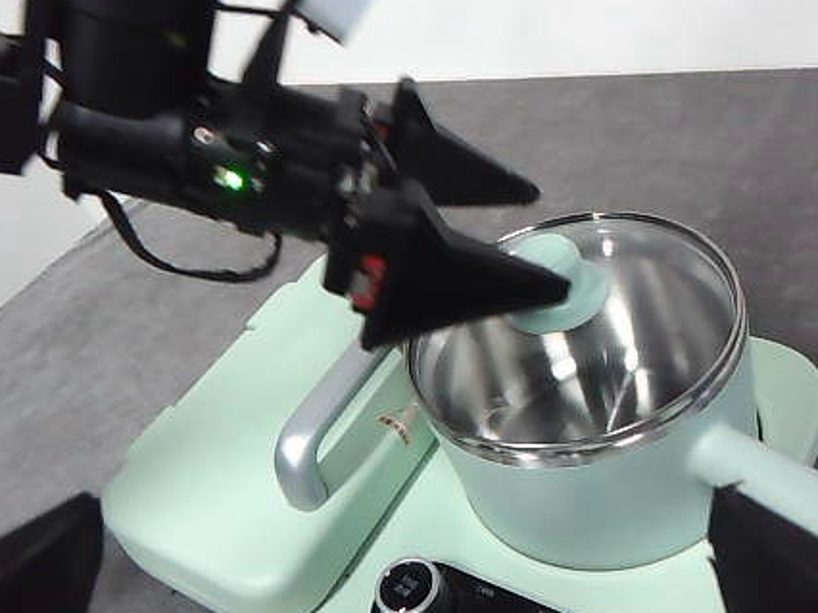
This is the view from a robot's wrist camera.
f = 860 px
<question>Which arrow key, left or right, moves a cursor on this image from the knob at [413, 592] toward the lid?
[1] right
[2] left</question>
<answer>[1]</answer>
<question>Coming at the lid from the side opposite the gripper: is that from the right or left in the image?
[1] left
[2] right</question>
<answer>[2]</answer>
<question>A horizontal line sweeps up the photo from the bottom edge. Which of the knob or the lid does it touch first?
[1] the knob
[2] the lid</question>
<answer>[1]</answer>
